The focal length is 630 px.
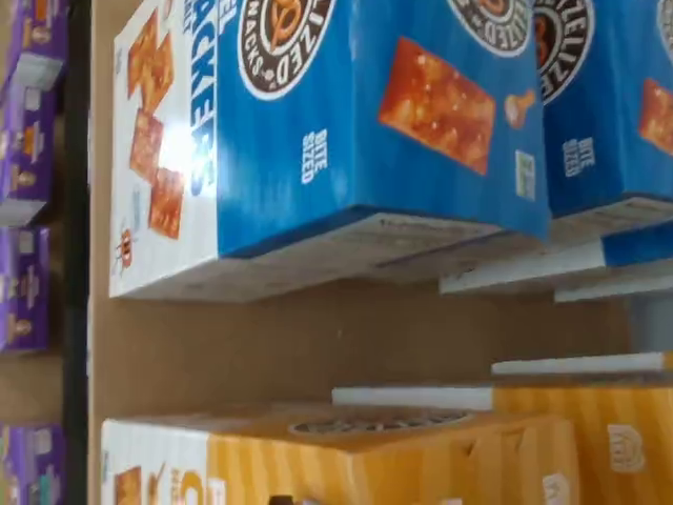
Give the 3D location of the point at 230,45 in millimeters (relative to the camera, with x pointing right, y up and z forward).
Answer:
(-39, 74, 218)

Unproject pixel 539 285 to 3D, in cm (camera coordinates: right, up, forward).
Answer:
(13.8, -1.5, 45.1)

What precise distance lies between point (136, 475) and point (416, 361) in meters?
0.217

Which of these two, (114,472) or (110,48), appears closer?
(114,472)

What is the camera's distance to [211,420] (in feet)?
0.814

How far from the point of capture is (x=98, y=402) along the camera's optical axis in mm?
309

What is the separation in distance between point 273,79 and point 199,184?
0.056 m

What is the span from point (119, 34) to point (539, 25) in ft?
0.726

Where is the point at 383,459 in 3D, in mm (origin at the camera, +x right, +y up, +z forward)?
(8, -41, 135)

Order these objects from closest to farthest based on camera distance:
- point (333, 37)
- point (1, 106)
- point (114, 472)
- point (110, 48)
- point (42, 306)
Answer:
1. point (333, 37)
2. point (114, 472)
3. point (110, 48)
4. point (42, 306)
5. point (1, 106)

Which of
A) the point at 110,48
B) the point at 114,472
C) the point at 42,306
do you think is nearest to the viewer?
the point at 114,472

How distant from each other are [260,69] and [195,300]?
6.70 inches

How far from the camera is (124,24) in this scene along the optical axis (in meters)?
0.349

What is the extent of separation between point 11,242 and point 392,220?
2.208 ft

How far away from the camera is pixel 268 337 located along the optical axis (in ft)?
1.203

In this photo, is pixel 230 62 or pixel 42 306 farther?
pixel 42 306

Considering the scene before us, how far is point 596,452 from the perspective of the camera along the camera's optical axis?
0.236m

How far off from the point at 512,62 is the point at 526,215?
44 millimetres

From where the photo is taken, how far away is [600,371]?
360 mm

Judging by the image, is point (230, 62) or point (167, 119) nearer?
point (230, 62)

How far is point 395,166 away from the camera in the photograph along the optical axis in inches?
6.07

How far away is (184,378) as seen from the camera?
1.098 feet

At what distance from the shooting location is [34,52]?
2.501 feet
